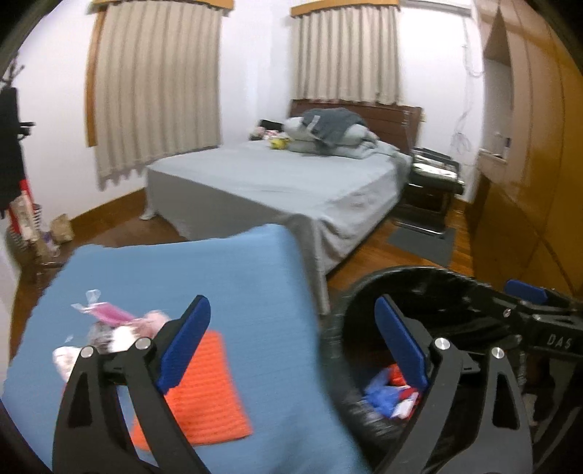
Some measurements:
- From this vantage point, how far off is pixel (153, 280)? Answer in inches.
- 13.6 inches.
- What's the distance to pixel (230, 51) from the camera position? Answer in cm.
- Somewhere near 212.9 centimeters.
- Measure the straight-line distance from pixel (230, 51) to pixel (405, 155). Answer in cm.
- Close to 259.4 centimeters.
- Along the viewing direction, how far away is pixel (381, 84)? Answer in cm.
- Approximately 195.2 centimeters.
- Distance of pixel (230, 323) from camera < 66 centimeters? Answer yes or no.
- yes
